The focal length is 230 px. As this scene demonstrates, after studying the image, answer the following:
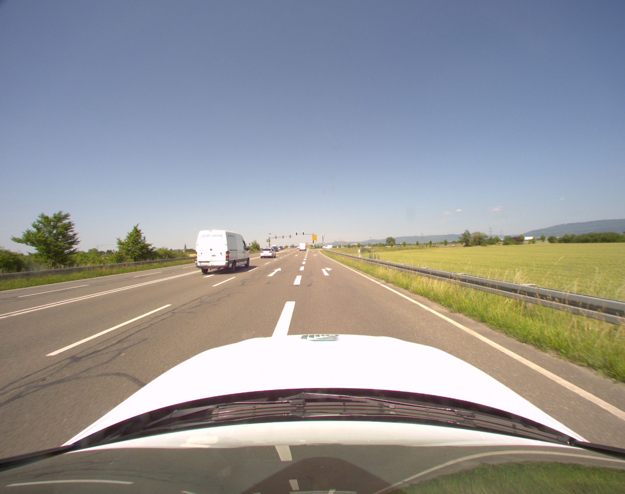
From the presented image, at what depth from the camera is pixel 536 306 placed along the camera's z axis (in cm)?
371

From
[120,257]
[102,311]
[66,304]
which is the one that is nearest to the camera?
[102,311]

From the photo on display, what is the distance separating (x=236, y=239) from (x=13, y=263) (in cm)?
1464

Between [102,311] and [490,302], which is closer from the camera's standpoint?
[490,302]

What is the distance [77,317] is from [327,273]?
32.9 ft

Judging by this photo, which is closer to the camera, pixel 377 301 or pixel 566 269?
pixel 377 301

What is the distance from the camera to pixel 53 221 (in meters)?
19.4

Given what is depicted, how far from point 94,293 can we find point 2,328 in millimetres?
4252

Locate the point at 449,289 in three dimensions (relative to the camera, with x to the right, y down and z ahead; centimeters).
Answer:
(352, 116, 622)

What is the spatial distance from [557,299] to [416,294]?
3713mm

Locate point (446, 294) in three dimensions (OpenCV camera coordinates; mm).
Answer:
(3316, 1243, 5978)

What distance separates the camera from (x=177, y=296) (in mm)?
7505

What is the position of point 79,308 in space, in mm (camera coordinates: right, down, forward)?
(-6356, 1667, 6272)

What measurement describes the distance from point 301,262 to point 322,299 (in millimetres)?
17237

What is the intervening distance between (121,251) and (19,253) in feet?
36.3

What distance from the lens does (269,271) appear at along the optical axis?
50.1 ft

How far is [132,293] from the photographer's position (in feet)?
27.2

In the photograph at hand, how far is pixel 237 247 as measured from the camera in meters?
15.7

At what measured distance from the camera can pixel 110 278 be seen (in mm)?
14705

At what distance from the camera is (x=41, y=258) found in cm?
1881

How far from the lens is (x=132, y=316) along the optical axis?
5379mm

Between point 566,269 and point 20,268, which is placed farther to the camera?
point 566,269

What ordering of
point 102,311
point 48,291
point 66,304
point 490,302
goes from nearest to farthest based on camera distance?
point 490,302 < point 102,311 < point 66,304 < point 48,291
